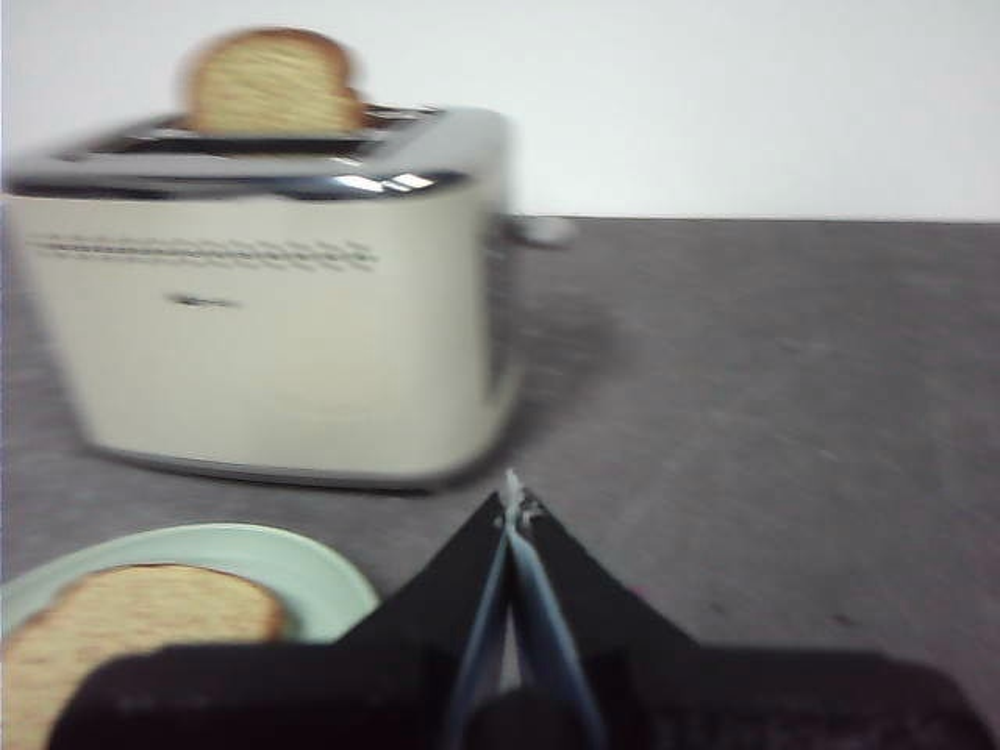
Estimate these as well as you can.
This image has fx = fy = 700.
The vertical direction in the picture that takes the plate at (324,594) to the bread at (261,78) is up.
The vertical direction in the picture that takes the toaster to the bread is up.
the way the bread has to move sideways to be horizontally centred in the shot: right.
